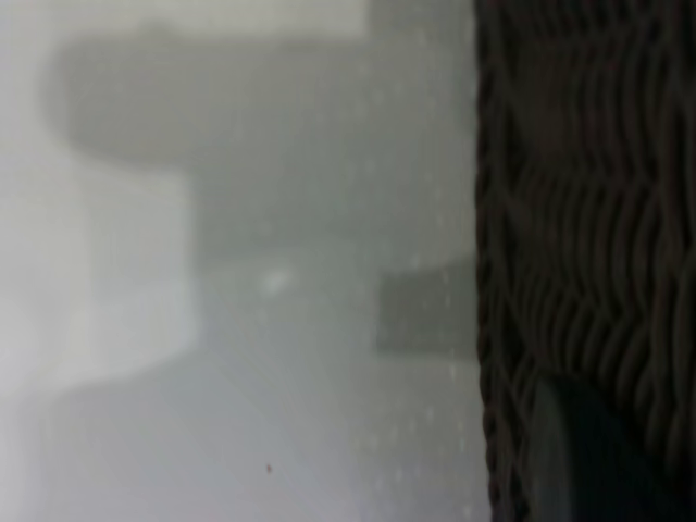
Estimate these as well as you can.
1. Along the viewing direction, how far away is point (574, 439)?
10 centimetres.
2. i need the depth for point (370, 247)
18 centimetres.
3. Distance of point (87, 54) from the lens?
16 centimetres.
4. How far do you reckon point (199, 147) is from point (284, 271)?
4 centimetres.
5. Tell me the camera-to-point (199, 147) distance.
16 centimetres.
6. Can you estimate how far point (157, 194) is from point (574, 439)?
11 centimetres.
